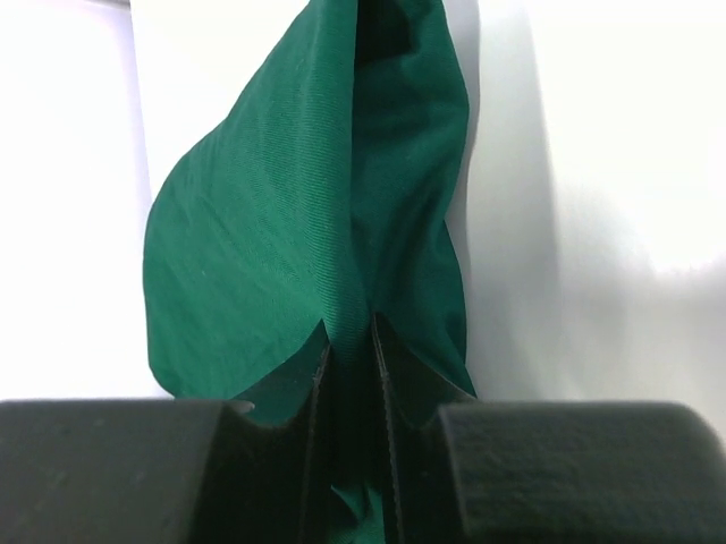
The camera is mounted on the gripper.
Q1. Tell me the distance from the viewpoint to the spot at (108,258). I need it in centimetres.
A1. The depth is 61.4cm.

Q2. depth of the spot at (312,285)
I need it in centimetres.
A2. Close to 13.0cm.

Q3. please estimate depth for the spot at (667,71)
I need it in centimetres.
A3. The spot at (667,71) sits about 10.0cm away.

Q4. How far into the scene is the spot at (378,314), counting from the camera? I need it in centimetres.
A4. 13.8cm.

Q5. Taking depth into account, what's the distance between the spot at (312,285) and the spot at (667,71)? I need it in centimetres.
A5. About 10.3cm, straight-line.

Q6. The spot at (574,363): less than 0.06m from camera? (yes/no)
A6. no

